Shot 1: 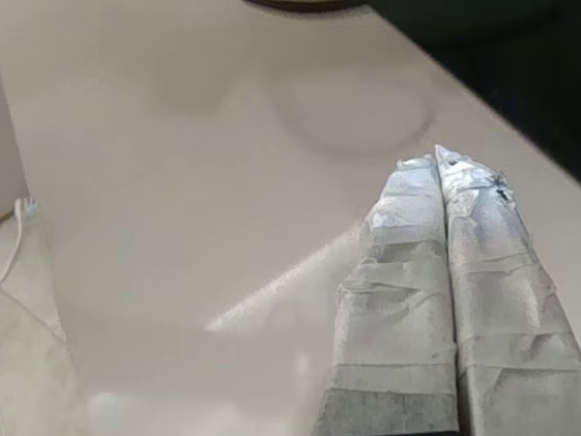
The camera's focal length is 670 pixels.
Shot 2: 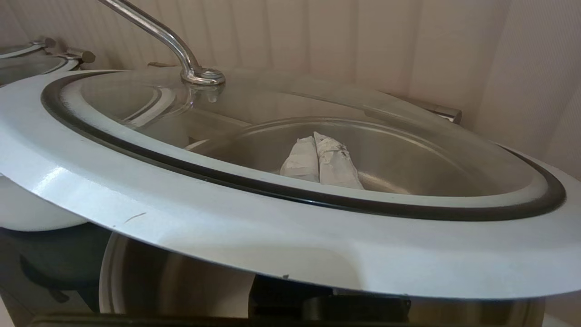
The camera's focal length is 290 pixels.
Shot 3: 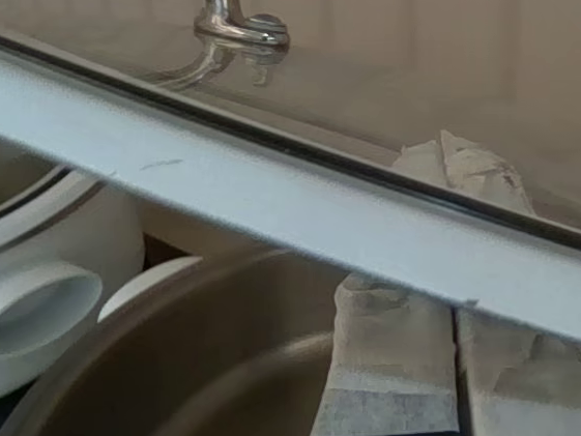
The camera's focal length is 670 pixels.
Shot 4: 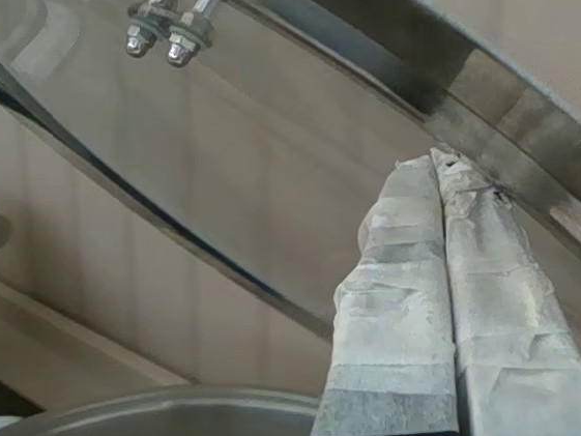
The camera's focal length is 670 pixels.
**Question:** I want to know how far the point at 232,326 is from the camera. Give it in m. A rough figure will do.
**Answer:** 0.54

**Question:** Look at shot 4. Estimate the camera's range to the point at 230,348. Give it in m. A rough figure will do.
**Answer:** 0.55

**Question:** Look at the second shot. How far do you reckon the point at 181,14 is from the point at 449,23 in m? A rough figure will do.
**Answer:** 0.49

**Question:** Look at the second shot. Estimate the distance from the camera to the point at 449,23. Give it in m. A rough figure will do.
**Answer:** 0.31

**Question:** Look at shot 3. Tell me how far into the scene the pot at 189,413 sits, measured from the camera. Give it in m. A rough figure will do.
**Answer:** 0.36

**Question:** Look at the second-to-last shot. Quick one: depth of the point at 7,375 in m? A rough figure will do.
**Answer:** 0.46

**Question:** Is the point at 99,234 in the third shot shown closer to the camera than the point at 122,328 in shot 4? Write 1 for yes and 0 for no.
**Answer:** 1

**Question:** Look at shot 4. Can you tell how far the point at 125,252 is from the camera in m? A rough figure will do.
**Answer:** 0.61

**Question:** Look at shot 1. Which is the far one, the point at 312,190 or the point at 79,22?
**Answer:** point at 79,22

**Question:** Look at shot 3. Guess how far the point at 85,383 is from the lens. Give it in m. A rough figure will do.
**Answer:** 0.33

